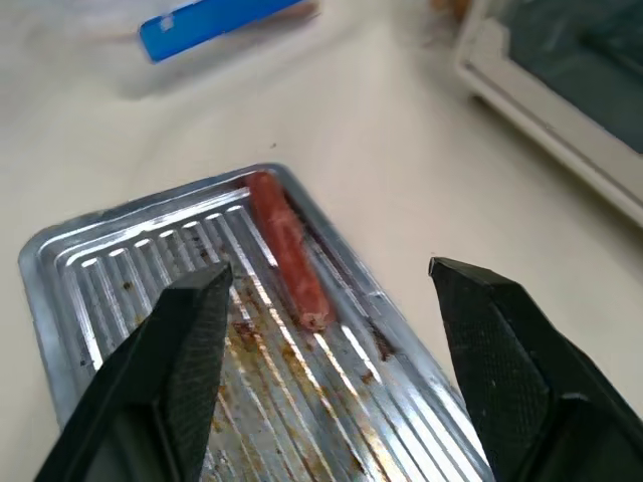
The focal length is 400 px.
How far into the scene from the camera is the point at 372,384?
15.3 cm

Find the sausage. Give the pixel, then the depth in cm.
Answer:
(290, 255), 18.2 cm

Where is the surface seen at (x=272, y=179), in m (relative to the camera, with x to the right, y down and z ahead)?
(-0.022, -0.032, 0.210)

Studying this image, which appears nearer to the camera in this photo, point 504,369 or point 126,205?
point 504,369

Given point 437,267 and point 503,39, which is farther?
point 503,39

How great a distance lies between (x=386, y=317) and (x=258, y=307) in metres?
0.055

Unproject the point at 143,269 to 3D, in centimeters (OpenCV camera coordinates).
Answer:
(-7.7, 1.3, 17.6)

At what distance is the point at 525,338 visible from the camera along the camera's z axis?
0.063m

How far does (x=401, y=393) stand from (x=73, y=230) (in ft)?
0.521

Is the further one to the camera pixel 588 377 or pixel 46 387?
pixel 46 387

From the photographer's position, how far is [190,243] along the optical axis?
18.6 centimetres

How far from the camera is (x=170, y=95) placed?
25.3cm

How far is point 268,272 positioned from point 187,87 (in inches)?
6.01

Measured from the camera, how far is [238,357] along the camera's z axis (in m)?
0.158

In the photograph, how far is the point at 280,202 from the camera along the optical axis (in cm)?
19.9

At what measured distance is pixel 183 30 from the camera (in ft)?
0.726

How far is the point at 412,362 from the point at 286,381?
50mm

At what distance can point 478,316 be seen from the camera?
7.5 centimetres
